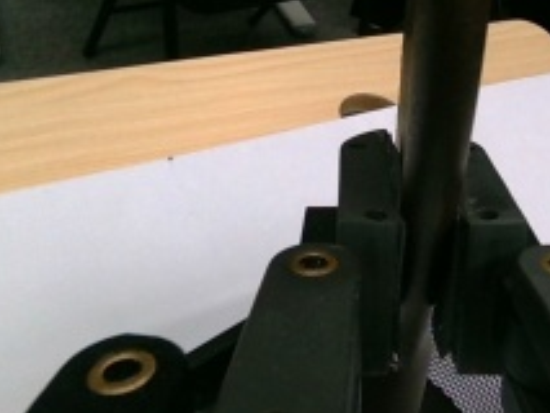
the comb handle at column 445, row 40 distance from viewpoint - 3 in
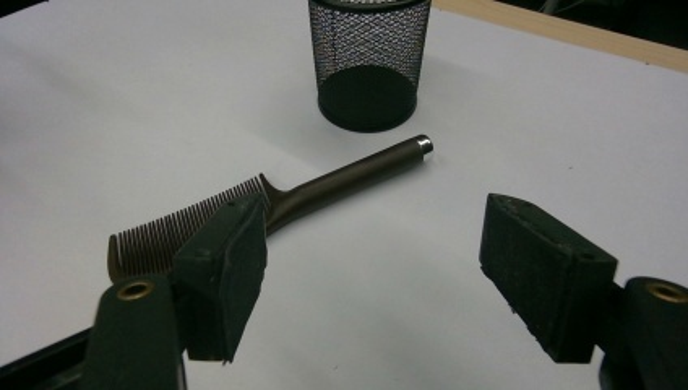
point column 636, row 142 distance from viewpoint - 10 in
